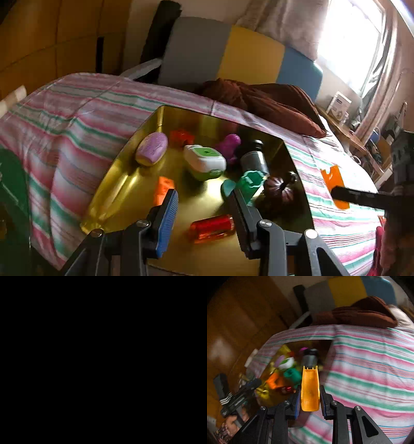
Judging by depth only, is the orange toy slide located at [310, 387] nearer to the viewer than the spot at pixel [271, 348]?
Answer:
Yes
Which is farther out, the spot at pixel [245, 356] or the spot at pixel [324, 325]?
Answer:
The spot at pixel [245, 356] lies farther out.
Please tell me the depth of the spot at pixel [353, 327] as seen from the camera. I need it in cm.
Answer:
Somewhere near 31.1 centimeters.
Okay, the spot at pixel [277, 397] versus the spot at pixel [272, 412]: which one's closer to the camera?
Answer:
The spot at pixel [272, 412] is nearer.
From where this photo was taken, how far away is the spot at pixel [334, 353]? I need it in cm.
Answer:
23.8 centimeters.
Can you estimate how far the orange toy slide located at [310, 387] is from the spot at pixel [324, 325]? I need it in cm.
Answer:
Roughly 42.8 centimeters.
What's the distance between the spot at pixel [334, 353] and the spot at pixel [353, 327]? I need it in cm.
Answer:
Roughly 21.1 centimeters.
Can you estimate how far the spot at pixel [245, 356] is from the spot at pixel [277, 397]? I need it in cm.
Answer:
85.2 centimeters
